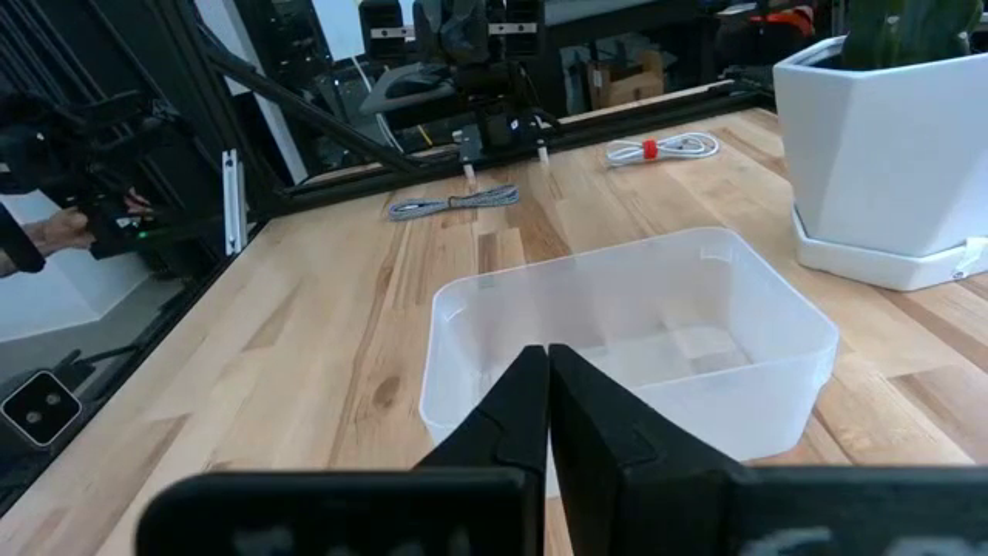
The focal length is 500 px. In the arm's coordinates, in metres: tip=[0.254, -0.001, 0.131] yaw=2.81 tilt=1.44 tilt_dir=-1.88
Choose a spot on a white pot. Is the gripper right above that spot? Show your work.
White pot: at (886, 125)
Spot straight below the gripper: below the image
Error right in the image ≈ 0.205 m
Error up in the image ≈ 0.202 m
Image right, in the arm's axes = (cos(yaw), sin(yaw)) = (cos(2.81), sin(2.81)) = (-0.946, 0.326)
Image up, in the arm's axes = (-sin(yaw), cos(yaw)) = (-0.326, -0.946)
Move = error right × image right + error up × image up = 0.205 × (-0.946, 0.326) + 0.202 × (-0.326, -0.946) = (-0.260, -0.124) m
Goal = tip + move = (0.254, -0.001) + (-0.260, -0.124) = (-0.006, -0.125) m
Distance to move = √((-0.260)² + (-0.124)²) = 0.288 m
Lined up (within 0.02 m)? 0.288 ≥ 0.02, so no
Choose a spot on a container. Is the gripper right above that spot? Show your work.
Container: at (670, 306)
Spot straight below the gripper: below the image
Error right in the image ≈ 0.080 m
Error up in the image ≈ 0.208 m
Image right, in the arm's axes = (cos(yaw), sin(yaw)) = (cos(2.81), sin(2.81)) = (-0.946, 0.326)
Image up, in the arm's axes = (-sin(yaw), cos(yaw)) = (-0.326, -0.946)
Move = error right × image right + error up × image up = 0.080 × (-0.946, 0.326) + 0.208 × (-0.326, -0.946) = (-0.143, -0.171) m
Goal = tip + move = (0.254, -0.001) + (-0.143, -0.171) = (0.111, -0.172) m
Distance to move = √((-0.143)² + (-0.171)²) = 0.223 m
Lined up (within 0.02 m)? 0.223 ≥ 0.02, so no
